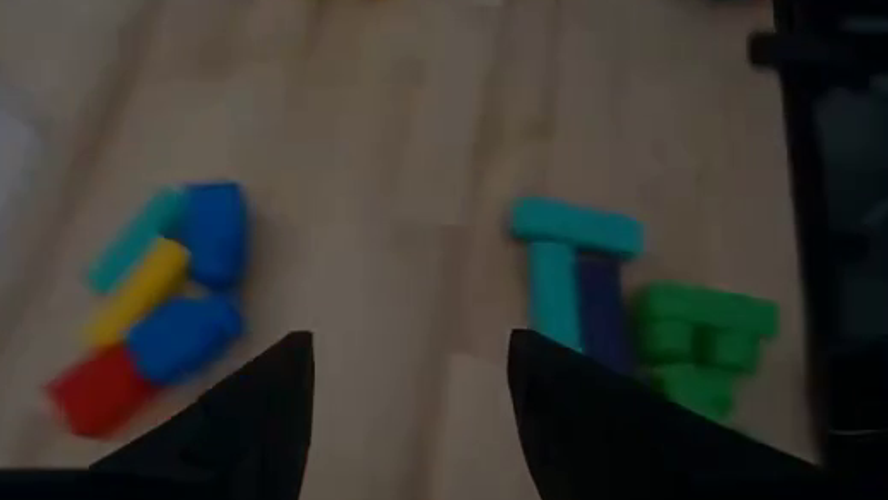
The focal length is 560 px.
Tell me how far into the scene the green block at (680, 302) sits, measured from the camera. Reply in plain English.
Close to 28.9 cm.
my fingertips and the dark purple block at (599, 278), less than 20 cm apart?
no
How far does the green block at (680, 302) sit to either side of the jaws? Reply in plain English.
That's 15.3 cm to the right.
